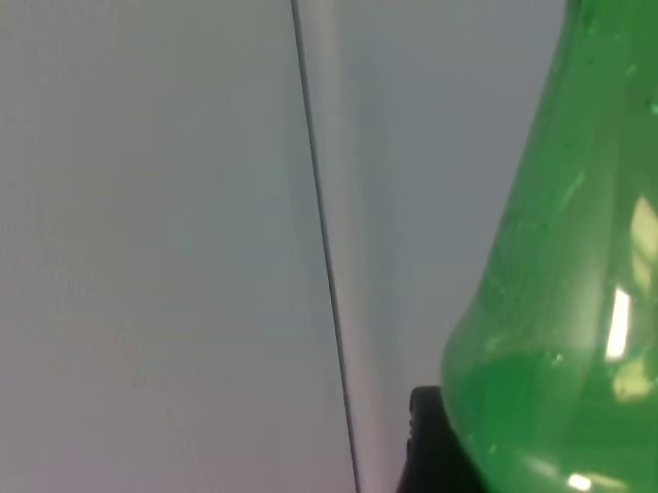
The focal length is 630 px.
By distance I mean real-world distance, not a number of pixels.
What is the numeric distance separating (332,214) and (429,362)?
0.103m

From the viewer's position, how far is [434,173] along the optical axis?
32.4 centimetres

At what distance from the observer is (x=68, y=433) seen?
27.3cm

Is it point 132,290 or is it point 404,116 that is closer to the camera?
point 132,290

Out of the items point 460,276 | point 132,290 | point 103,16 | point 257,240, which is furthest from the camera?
point 460,276

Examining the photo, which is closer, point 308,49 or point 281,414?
point 308,49

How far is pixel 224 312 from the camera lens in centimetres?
29.4

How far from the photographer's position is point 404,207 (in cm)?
32.3

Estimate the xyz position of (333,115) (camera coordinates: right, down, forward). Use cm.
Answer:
(0.0, -6.7, 29.9)

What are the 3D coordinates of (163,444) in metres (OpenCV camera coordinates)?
(-0.078, 0.086, 0.293)

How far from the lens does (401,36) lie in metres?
0.295

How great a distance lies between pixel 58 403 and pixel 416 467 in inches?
9.13

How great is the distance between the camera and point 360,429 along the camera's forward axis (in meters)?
0.338

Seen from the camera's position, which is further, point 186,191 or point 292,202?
point 292,202

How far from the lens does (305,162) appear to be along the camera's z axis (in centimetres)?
29.9

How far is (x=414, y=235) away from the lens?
328mm

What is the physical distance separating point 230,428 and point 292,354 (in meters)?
0.046

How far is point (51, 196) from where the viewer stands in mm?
254

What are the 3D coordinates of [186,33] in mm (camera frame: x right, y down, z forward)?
(-61, -94, 266)

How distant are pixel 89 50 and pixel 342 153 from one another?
0.388 feet

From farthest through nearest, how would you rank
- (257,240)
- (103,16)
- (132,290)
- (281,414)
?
1. (281,414)
2. (257,240)
3. (132,290)
4. (103,16)

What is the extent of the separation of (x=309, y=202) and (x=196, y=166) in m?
0.056

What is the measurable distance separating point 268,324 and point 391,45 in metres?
0.144
